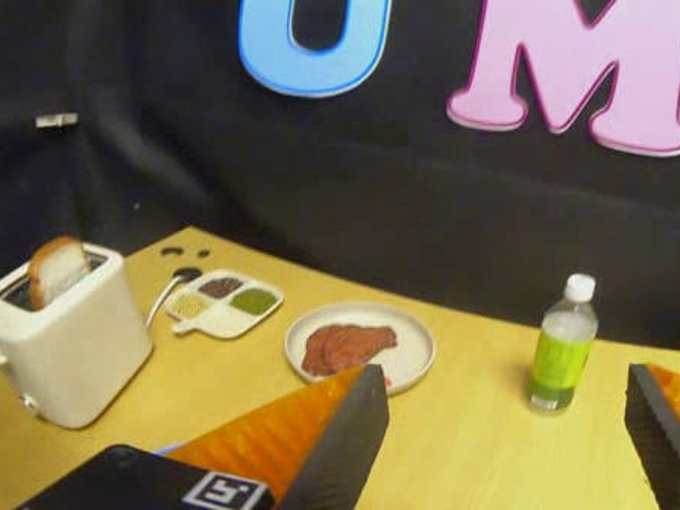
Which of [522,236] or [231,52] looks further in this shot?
[231,52]

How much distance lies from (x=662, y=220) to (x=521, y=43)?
0.934 ft

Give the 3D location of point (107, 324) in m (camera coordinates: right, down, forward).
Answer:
(-0.212, 0.075, 0.402)

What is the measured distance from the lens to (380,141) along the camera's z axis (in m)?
0.595

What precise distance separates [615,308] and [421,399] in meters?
0.312

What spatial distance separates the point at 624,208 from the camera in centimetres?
48.9

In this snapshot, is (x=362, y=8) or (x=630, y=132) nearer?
(x=630, y=132)

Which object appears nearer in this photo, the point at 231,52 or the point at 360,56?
the point at 360,56

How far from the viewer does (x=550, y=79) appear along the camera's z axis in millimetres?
455

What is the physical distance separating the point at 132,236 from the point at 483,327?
62.3 cm

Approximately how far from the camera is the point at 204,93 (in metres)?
0.700

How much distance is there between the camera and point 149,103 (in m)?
0.774

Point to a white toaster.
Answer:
[64,346]

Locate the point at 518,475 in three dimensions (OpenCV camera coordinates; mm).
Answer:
(111, 191, 317)

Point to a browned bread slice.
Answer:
[59, 270]

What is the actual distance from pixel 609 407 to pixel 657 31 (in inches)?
16.92

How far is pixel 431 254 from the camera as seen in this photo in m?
0.636

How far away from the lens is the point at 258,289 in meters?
0.598

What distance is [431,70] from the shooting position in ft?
1.713
